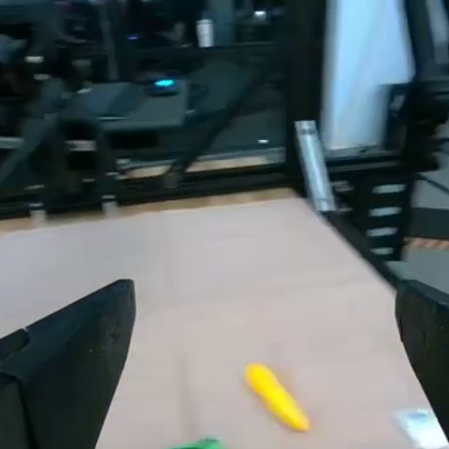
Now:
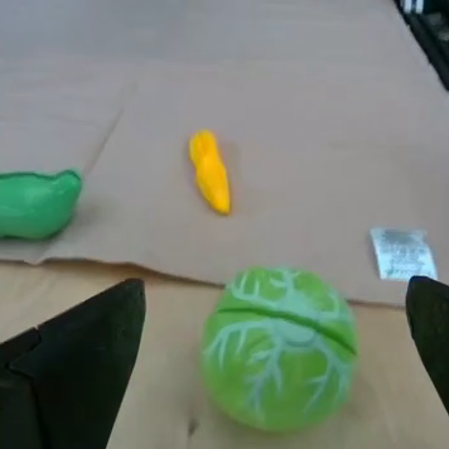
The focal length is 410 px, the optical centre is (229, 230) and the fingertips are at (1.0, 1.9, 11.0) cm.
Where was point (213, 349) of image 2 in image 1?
out of view
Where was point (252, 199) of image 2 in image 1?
[317, 413]
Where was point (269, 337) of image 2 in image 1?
out of view
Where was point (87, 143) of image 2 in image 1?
[175, 398]
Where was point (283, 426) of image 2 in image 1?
out of view
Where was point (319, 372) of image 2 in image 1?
out of view
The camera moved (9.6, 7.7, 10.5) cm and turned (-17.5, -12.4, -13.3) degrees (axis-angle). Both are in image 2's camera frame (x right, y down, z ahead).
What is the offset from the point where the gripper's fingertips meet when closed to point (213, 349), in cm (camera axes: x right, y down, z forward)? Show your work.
Same point in image 1: out of view, so can't triangulate
Depth ≈ 11.7 cm
Right of the camera = (x - centre x) · depth / focal length = (213 - 229) · 11.7 / 410 = -0.5 cm
Down from the camera = (y - centre y) · depth / focal length = (349 - 230) · 11.7 / 410 = 3.4 cm
Offset = (right, down, depth) - fingertips = (-0.5, 3.4, 11.7) - (1.0, 1.9, 11.0) = (-1.5, 1.5, 0.7) cm
Between the fingers? maybe
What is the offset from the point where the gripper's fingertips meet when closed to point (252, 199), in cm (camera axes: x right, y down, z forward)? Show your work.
Same point in image 1: (317, 413)
Lens distortion: small
Without the rotation = (317, 413) rotated by (17.5, 12.4, 13.3) degrees = (372, 308)
Parallax in x = 372 - 252 = 120 px
Pixels from centre = 372 - 229 = 143 px
Depth = (focal length · move right - pixels from centre · move ahead) / parallax = (410 · 9.6 - 143 · 10.5) / 120 = (3936 - 1501.5) / 120 = 2434.5 / 120 = 20.3 cm
Right of the camera = (x - centre x) · depth / focal length = (252 - 229) · 20.3 / 410 = 1.1 cm
Down from the camera = (y - centre y) · depth / focal length = (199 - 230) · 20.3 / 410 = -1.5 cm
Offset = (right, down, depth) - fingertips = (1.1, -1.5, 20.3) - (1.0, 1.9, 11.0) = (0.1, -3.4, 9.3) cm
Between the fingers? no
